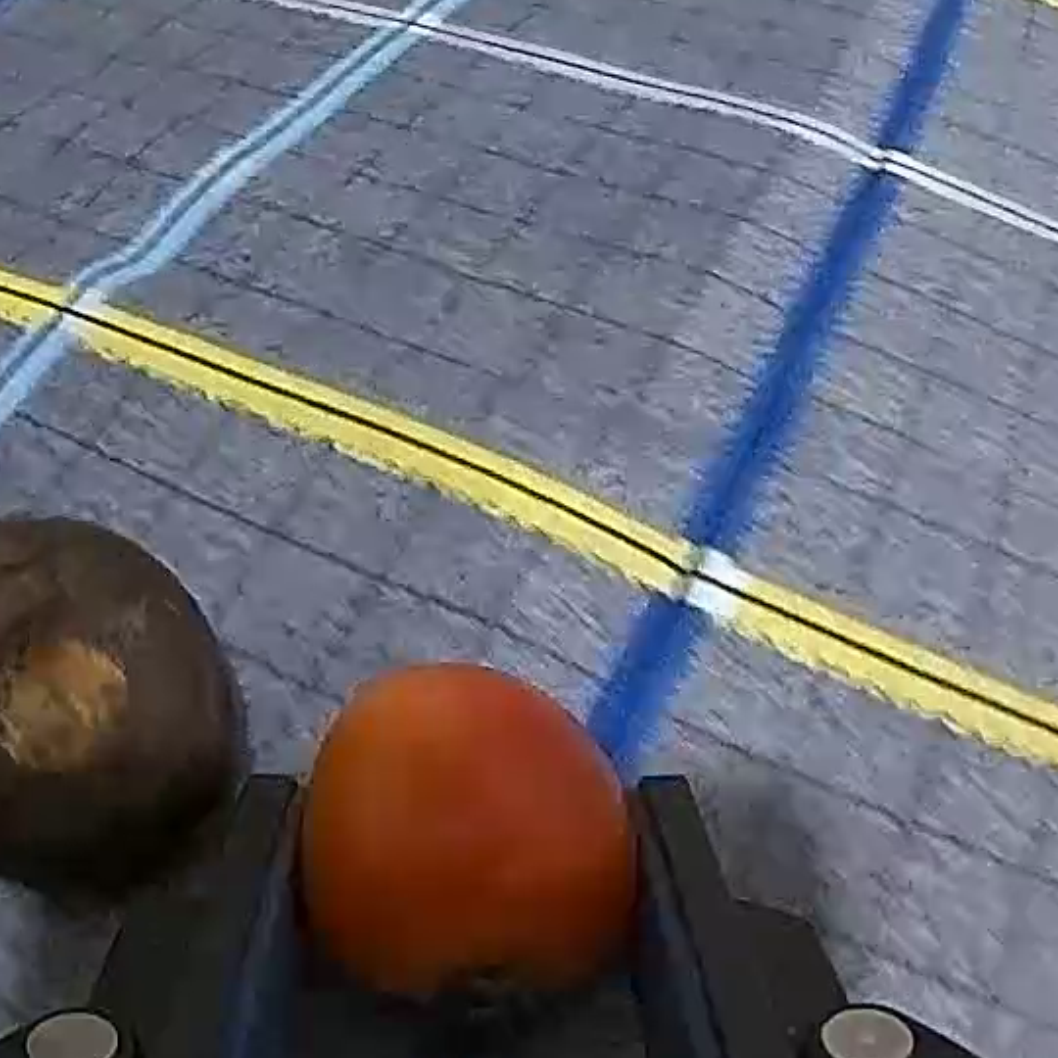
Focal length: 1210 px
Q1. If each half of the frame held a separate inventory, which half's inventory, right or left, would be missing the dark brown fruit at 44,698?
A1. Right

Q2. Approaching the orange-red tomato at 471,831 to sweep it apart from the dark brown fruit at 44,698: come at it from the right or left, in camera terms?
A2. Left

